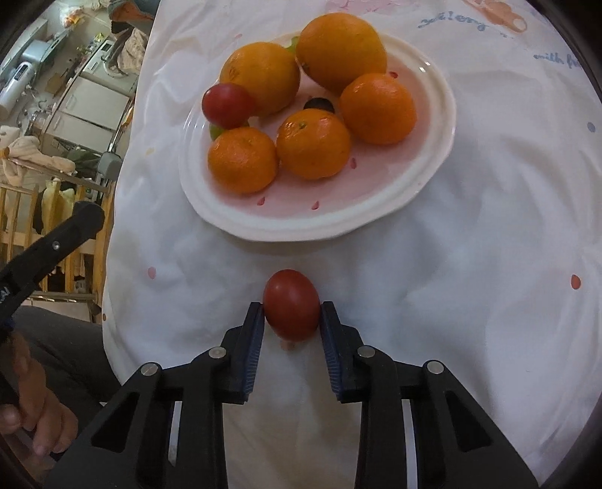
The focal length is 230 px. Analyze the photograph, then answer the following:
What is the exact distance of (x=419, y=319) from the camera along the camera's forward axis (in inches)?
3.90

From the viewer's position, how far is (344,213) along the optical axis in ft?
0.35

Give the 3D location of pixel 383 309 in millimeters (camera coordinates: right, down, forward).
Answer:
(47, 30, 112)

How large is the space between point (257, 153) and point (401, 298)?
0.11m

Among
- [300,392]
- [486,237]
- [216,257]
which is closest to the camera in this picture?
[486,237]

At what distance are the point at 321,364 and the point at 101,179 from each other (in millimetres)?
2254

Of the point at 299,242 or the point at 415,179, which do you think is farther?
the point at 299,242

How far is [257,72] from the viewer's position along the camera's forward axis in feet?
0.38

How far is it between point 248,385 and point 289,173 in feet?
0.40

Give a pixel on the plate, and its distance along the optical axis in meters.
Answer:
(301, 226), 0.114 meters

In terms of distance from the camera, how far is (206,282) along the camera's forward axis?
15.6 cm

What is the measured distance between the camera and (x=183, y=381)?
0.221 feet

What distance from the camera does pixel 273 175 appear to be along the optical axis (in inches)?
5.34

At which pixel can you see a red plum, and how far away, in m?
(292,304), 0.110 m

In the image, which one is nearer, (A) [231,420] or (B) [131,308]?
(A) [231,420]

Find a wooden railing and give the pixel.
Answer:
(29, 219)

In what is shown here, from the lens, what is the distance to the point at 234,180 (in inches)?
5.11

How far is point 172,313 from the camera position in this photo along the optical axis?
6.38 inches

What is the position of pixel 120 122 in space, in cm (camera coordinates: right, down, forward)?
(-175.1, -131.4, 161.5)

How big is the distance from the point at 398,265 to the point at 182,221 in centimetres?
15.7
